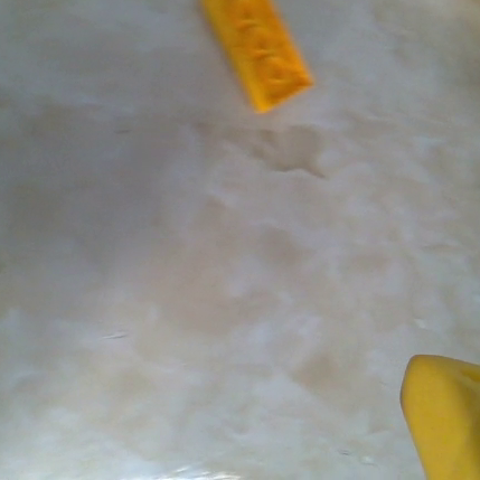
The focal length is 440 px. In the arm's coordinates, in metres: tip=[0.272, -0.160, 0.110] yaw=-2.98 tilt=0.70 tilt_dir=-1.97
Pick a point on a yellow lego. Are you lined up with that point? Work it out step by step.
Yellow lego: pixel (252, 33)
Spot straight below the gripper: (84, 324)
Offset right in the image ≈ 0.072 m
Offset up in the image ≈ 0.137 m
Image right, in the arm's axes = (cos(yaw), sin(yaw)) = (cos(-2.98), sin(-2.98)) = (-0.987, -0.161)
Image up, in the arm's axes = (-sin(yaw), cos(yaw)) = (0.161, -0.987)
Move = offset right × image right + offset up × image up = 0.072 × (-0.987, -0.161) + 0.137 × (0.161, -0.987) = (-0.049, -0.147) m
New position = tip + move = (0.272, -0.160) + (-0.049, -0.147) = (0.223, -0.307) m
Length of the move = √((-0.049)² + (-0.147)²) = 0.155 m
Lined up (within 0.02 m)? 0.155 ≥ 0.02, so no
